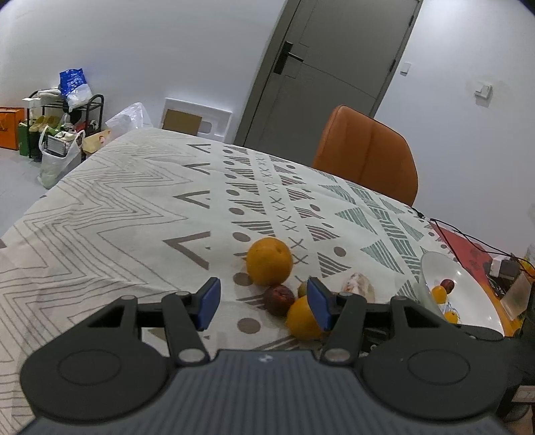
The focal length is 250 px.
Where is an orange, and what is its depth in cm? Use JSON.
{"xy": [270, 263], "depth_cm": 19.7}
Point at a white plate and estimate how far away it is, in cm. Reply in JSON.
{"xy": [468, 299], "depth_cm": 28.9}
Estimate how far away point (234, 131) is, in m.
1.56
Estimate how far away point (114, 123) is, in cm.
119.7
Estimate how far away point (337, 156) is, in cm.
69.4
